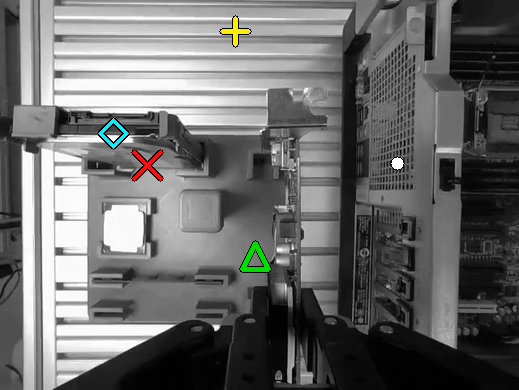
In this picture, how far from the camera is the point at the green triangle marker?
About 0.355 m from the camera.
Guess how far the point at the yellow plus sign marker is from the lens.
0.357 m from the camera.
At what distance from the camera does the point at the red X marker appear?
It's about 0.333 m away.
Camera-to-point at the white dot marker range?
The point at the white dot marker sits about 0.242 m away.
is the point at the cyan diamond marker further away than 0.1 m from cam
Yes
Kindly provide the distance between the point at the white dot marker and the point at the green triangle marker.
It comes to 0.182 m.
